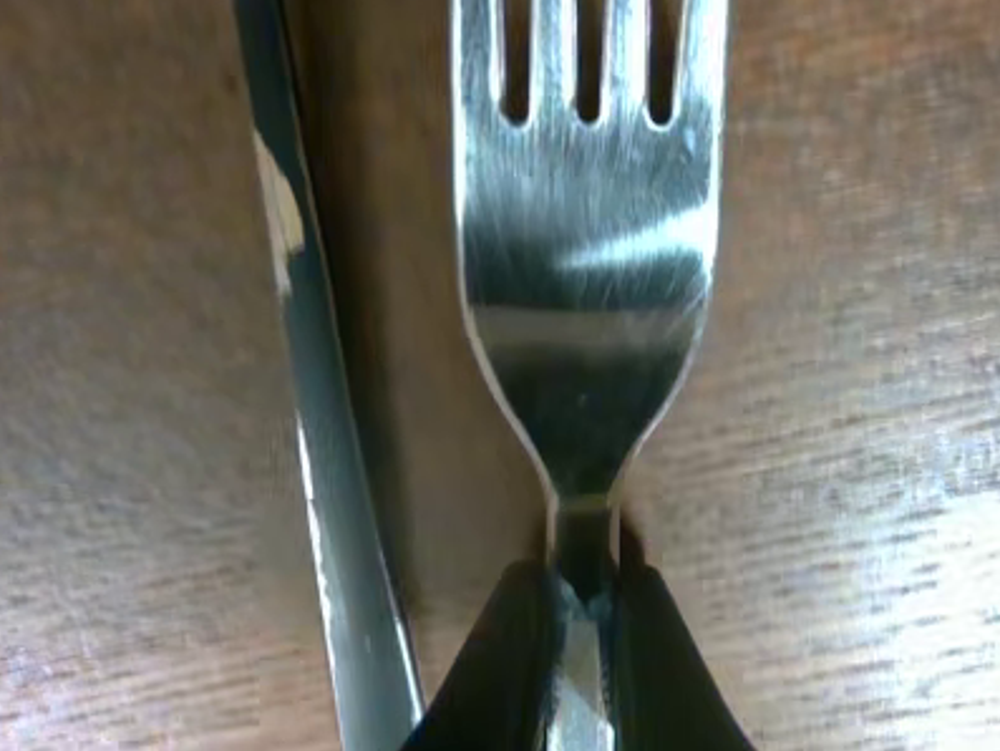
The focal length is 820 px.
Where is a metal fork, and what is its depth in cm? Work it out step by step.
Location: (585, 195)
Edge pixels: (464, 306), (706, 306)
Span in pixels = 706 - 464 = 242 px
Physical span ≈ 2.5 cm
Distance = focal length · physical span / span in pixels = 820 · 2.5 / 242 = 8.5 cm
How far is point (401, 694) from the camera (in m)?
0.10
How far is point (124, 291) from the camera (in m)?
0.09
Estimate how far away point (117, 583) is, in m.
0.10
